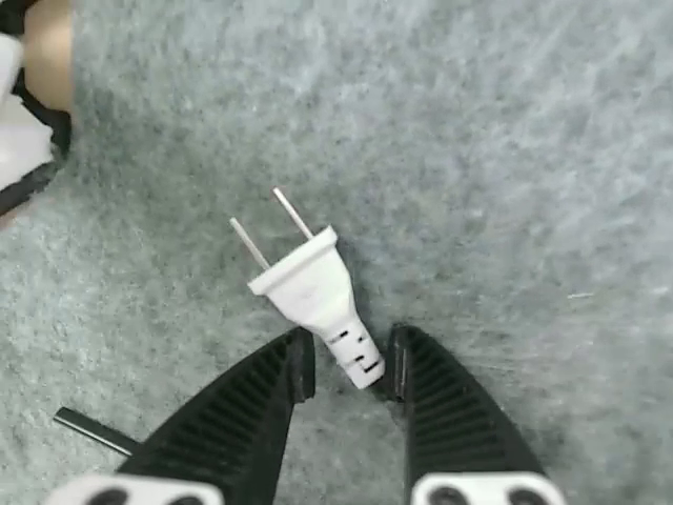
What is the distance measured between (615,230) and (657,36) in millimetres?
40

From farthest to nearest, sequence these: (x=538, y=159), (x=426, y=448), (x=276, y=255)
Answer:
1. (x=276, y=255)
2. (x=538, y=159)
3. (x=426, y=448)

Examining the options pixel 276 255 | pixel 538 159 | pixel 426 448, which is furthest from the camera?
pixel 276 255

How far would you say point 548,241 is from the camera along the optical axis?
0.108 metres

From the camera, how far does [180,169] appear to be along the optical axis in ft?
0.463

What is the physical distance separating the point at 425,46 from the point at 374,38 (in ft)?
0.042

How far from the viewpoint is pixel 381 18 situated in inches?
4.47

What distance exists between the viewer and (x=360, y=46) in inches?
4.58

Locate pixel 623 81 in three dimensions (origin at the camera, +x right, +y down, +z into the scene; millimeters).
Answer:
(57, -35, 98)

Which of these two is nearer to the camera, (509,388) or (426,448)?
(426,448)

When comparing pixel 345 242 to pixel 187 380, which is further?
pixel 187 380

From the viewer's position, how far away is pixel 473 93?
0.109 m

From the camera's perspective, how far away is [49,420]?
7.04 inches

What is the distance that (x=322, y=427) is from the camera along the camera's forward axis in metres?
0.137

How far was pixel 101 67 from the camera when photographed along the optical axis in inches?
5.74

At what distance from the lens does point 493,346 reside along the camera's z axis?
116mm

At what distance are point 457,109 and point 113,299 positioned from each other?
0.124m

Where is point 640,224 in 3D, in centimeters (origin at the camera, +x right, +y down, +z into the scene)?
(6.3, -0.6, 10.1)

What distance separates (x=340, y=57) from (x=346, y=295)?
0.194 ft

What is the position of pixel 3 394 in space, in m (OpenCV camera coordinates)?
(-0.136, 0.056, 0.187)

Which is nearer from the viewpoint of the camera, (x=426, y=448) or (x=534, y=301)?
(x=426, y=448)

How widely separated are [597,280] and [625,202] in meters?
0.018
